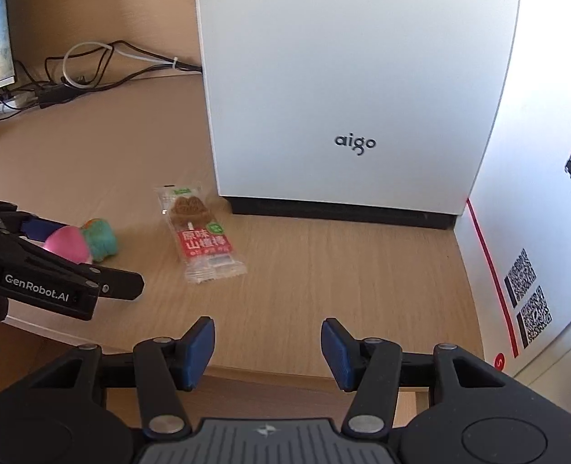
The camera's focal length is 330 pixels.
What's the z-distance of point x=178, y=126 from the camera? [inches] 16.3
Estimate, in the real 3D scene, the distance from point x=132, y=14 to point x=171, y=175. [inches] 18.2
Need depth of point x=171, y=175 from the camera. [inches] 13.0
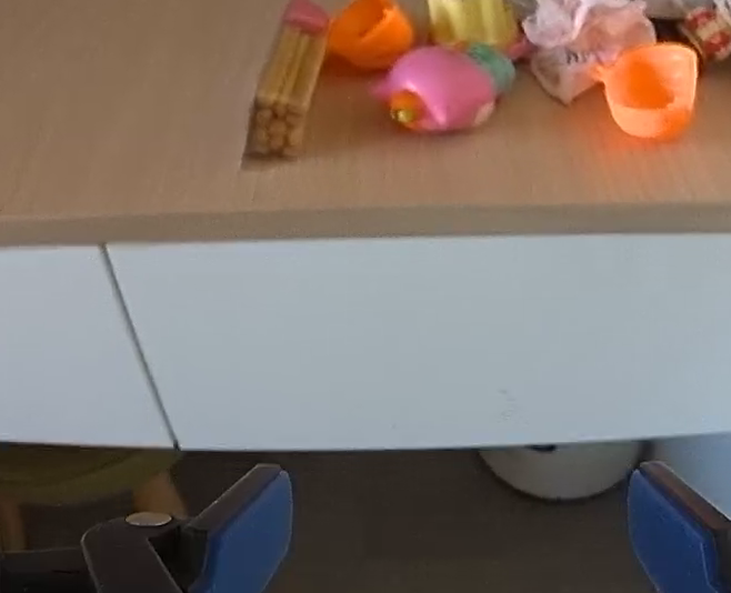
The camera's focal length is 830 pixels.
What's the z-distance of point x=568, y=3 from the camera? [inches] 15.9
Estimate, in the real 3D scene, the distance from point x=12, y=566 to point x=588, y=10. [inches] 15.2
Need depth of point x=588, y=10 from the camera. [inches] 15.5
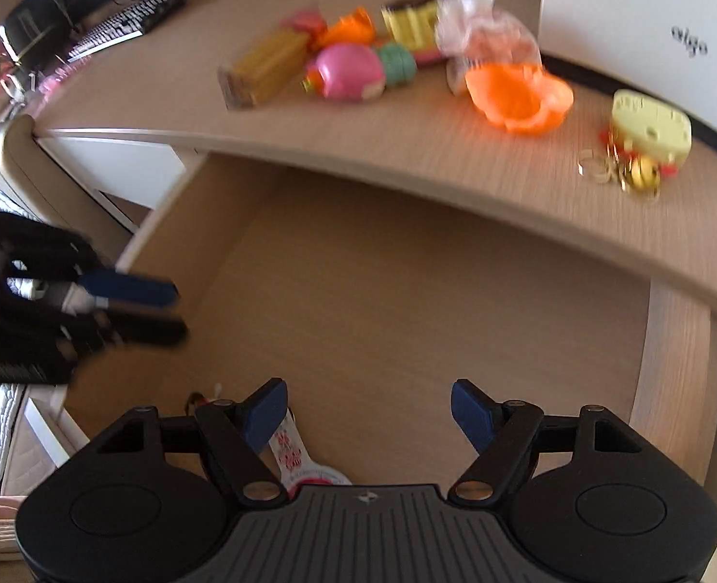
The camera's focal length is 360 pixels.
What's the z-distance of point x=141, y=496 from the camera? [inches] 1.9
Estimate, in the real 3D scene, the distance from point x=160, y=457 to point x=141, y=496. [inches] 0.5
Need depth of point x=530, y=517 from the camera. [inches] 1.8
